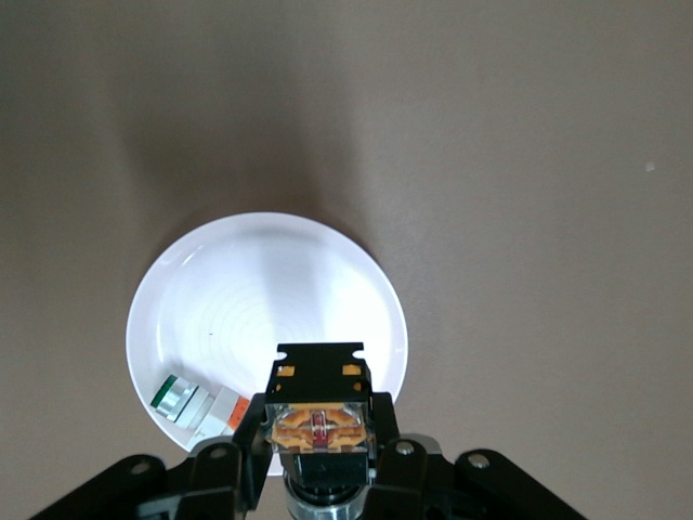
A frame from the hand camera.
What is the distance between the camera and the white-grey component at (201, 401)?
27.7 centimetres

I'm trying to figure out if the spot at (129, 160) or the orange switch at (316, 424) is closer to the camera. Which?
The orange switch at (316, 424)

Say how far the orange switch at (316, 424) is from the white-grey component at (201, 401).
17.0 centimetres

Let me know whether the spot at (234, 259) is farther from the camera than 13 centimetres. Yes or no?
Yes

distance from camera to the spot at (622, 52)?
26.5 centimetres

